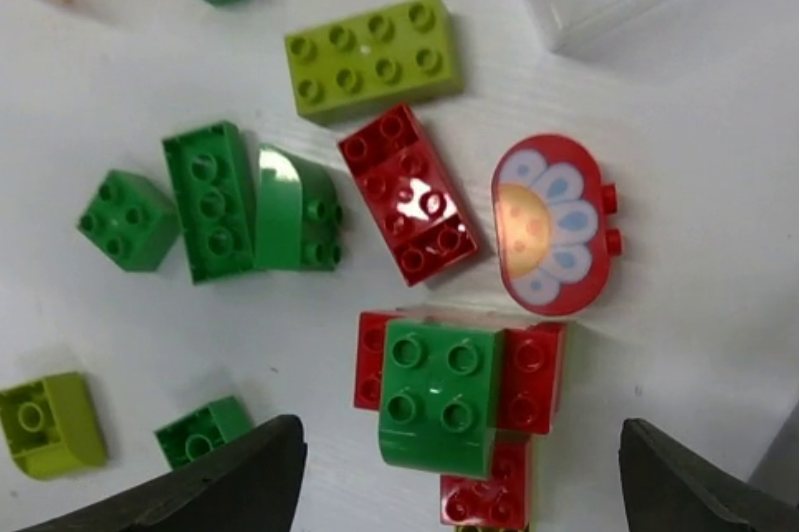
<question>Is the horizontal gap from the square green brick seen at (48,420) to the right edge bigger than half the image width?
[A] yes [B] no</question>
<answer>[A] yes</answer>
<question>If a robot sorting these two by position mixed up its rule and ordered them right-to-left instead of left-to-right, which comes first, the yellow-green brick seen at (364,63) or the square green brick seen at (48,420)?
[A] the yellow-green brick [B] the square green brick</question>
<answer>[A] the yellow-green brick</answer>
